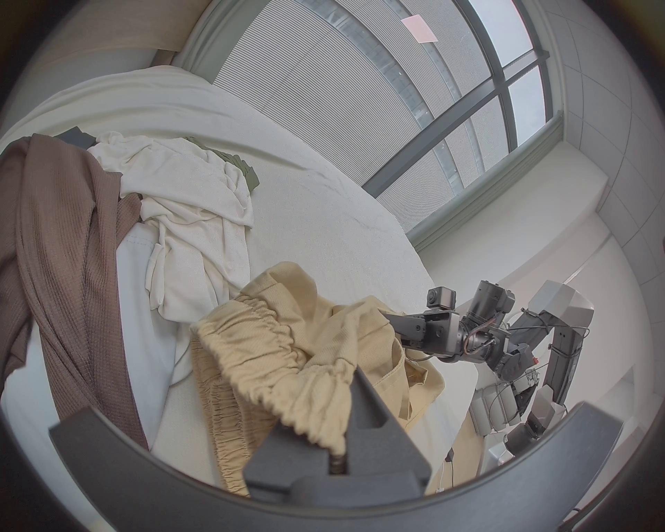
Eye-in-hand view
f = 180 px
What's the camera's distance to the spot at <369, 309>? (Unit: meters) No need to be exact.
0.12 m
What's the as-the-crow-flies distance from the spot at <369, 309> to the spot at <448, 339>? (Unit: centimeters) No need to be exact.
12 cm
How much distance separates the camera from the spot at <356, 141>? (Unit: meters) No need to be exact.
1.14 m
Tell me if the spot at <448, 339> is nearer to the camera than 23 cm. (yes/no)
yes
